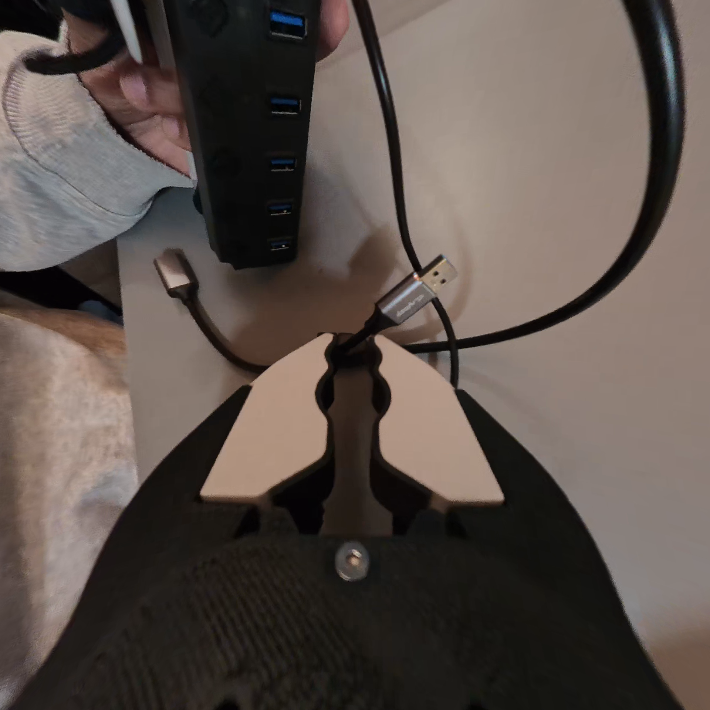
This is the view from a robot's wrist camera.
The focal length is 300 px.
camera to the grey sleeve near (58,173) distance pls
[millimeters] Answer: around 184 mm
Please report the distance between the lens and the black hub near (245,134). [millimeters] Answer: around 116 mm
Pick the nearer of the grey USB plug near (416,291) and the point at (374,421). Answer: the grey USB plug near (416,291)
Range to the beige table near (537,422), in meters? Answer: around 0.134 m
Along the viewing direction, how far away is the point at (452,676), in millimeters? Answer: around 39 mm
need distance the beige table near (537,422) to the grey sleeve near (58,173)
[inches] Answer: around 12.0 in
